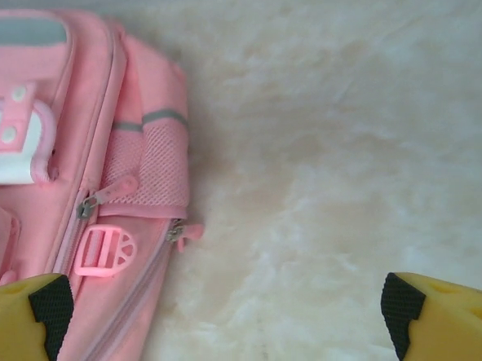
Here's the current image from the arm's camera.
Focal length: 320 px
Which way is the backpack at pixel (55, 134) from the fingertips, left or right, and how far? 4.9 inches left
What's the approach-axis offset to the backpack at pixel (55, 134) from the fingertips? approximately 6.0 inches
